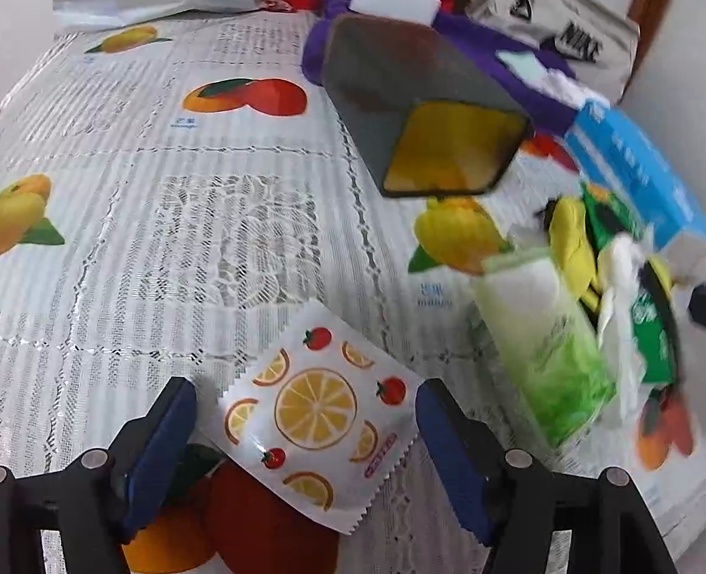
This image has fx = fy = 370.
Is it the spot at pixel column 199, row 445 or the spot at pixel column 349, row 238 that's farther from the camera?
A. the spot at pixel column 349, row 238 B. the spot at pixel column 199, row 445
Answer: A
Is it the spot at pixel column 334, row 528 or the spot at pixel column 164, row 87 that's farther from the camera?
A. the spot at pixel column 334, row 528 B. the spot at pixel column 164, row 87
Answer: B
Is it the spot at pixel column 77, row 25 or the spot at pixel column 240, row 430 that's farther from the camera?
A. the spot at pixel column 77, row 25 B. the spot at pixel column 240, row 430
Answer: A
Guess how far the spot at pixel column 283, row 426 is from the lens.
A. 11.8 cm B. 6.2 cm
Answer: A
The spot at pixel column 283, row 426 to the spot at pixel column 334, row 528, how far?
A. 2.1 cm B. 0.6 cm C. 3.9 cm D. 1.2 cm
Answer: C
